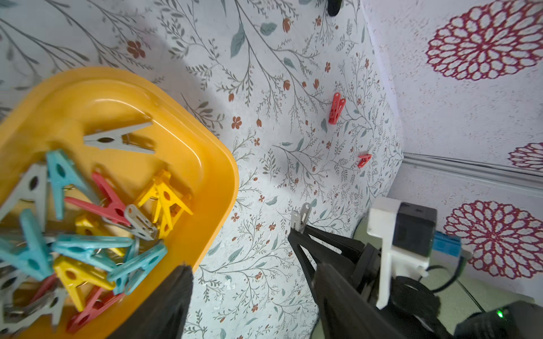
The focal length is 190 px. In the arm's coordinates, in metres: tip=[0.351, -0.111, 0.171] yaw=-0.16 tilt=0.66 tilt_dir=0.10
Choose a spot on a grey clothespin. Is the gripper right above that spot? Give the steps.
Grey clothespin: at (110, 139)
Where the gripper would land: (172, 177)
Gap right in the picture ≈ -0.048 m
Gap up in the picture ≈ 0.048 m
Picture right, in the arm's axes = (cos(yaw), sin(yaw)) = (cos(-0.16), sin(-0.16)) = (0.987, -0.159)
Picture up, in the arm's axes = (-sin(yaw), cos(yaw)) = (0.159, 0.987)
Move = gap right · picture right + gap up · picture up = -0.048 · (0.987, -0.159) + 0.048 · (0.159, 0.987) = (-0.040, 0.055) m
New position = tip + move = (0.351, -0.111) + (-0.040, 0.055) = (0.311, -0.056) m
Distance to move = √((-0.040)² + 0.055²) = 0.068 m
Lined up (within 0.02 m)? 0.068 ≥ 0.02, so no
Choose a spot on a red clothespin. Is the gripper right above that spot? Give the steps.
Red clothespin: at (114, 211)
Where the gripper would land: (172, 177)
Gap right in the picture ≈ -0.058 m
Gap up in the picture ≈ -0.013 m
Picture right, in the arm's axes = (cos(yaw), sin(yaw)) = (cos(-0.16), sin(-0.16)) = (0.987, -0.159)
Picture up, in the arm's axes = (-sin(yaw), cos(yaw)) = (0.159, 0.987)
Move = gap right · picture right + gap up · picture up = -0.058 · (0.987, -0.159) + (-0.013) · (0.159, 0.987) = (-0.059, -0.004) m
New position = tip + move = (0.351, -0.111) + (-0.059, -0.004) = (0.292, -0.115) m
Distance to move = √((-0.059)² + (-0.004)²) = 0.059 m
Lined up (within 0.02 m)? 0.059 ≥ 0.02, so no
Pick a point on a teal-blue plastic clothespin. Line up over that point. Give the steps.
Teal-blue plastic clothespin: at (142, 264)
Where the gripper would land: (172, 177)
Gap right in the picture ≈ -0.046 m
Gap up in the picture ≈ -0.074 m
Picture right, in the arm's axes = (cos(yaw), sin(yaw)) = (cos(-0.16), sin(-0.16)) = (0.987, -0.159)
Picture up, in the arm's axes = (-sin(yaw), cos(yaw)) = (0.159, 0.987)
Move = gap right · picture right + gap up · picture up = -0.046 · (0.987, -0.159) + (-0.074) · (0.159, 0.987) = (-0.057, -0.066) m
New position = tip + move = (0.351, -0.111) + (-0.057, -0.066) = (0.294, -0.177) m
Distance to move = √((-0.057)² + (-0.066)²) = 0.087 m
Lined up before moving (within 0.02 m)? 0.087 ≥ 0.02, so no
